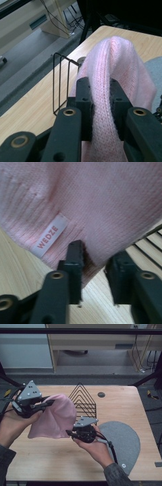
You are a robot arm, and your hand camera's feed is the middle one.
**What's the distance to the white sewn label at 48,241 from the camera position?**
Maybe 13.0 centimetres.

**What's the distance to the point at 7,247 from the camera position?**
Maybe 28.9 centimetres.

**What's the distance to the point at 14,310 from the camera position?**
Maybe 5.3 centimetres.

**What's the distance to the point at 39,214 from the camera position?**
Maybe 13.8 centimetres.

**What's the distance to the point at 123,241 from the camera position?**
Maybe 8.5 centimetres.

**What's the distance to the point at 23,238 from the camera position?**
Maybe 13.6 centimetres.

